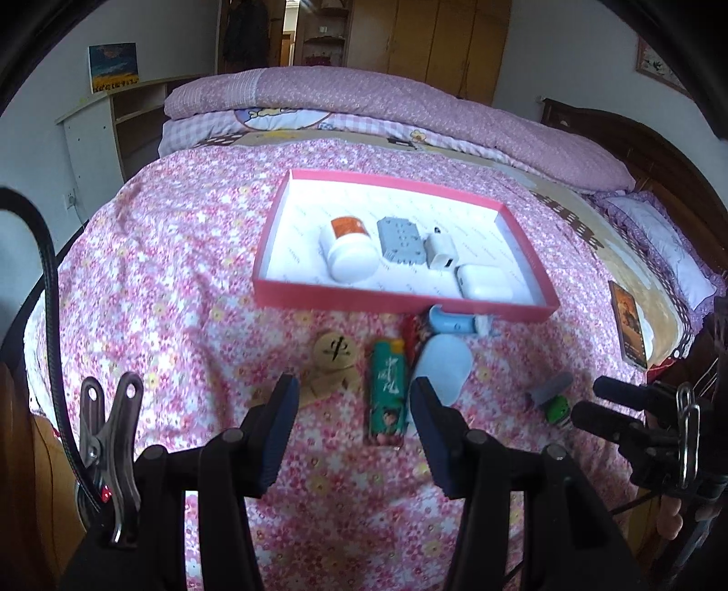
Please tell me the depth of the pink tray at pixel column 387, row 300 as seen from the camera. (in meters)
0.20 meters
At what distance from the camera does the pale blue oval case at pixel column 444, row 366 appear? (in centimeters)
19 centimeters
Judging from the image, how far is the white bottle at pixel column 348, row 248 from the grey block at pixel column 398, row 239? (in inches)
3 inches
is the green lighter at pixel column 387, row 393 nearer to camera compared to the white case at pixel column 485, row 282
Yep
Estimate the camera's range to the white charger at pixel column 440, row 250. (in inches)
9 inches
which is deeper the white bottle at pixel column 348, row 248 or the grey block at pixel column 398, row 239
The grey block
